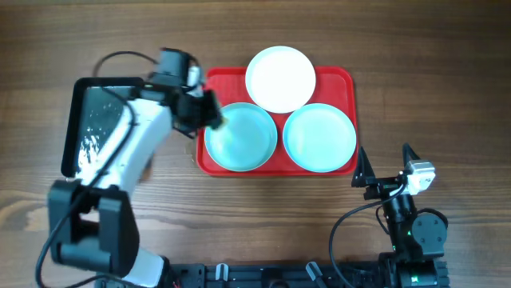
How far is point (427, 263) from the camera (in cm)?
64.8
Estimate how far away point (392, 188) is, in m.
0.675
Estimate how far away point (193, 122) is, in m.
0.733
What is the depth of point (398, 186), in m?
0.678
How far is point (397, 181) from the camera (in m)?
0.680
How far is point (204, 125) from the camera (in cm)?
77.1
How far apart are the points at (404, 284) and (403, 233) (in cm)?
8.8
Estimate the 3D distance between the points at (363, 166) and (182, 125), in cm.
37.7
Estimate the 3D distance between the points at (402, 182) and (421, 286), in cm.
20.0
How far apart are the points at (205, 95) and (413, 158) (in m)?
0.436
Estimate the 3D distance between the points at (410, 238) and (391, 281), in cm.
9.4
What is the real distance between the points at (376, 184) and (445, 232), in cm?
14.1
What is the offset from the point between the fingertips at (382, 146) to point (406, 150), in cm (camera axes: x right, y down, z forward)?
4.9, 1.0, 0.1
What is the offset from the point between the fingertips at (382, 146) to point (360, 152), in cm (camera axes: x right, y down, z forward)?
-5.0, 1.3, -1.5
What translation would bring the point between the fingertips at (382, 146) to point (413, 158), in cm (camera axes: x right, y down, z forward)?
5.5, 2.4, -1.9
